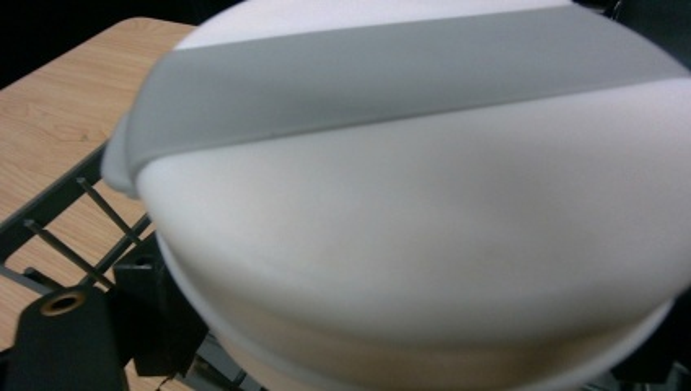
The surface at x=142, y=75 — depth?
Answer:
About 359 mm from the camera.
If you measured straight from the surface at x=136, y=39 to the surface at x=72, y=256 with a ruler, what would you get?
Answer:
Just about 378 mm.
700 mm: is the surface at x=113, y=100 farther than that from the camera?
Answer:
No.
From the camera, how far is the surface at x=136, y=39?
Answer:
That's 412 mm.
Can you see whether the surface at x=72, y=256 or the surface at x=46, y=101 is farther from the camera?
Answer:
The surface at x=46, y=101 is further away.
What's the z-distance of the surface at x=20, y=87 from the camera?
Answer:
Looks like 355 mm.
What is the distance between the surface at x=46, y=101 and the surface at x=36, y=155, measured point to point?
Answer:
82 mm
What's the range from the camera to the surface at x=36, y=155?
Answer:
Close to 287 mm.
